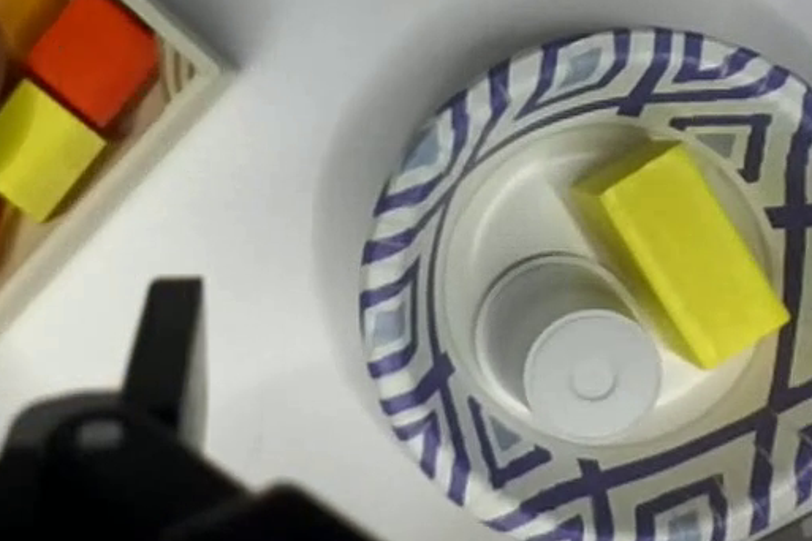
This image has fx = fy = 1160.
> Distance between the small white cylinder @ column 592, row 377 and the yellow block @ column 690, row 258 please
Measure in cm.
Roughly 4.4 cm.
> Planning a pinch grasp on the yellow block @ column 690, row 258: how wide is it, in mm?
Roughly 33 mm.
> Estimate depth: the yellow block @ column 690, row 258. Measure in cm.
That's 32.1 cm.
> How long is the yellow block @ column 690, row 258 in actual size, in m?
0.062 m.
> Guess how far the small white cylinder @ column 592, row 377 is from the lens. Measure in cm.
31.1 cm.
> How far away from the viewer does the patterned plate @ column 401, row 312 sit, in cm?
Roughly 32.0 cm from the viewpoint.
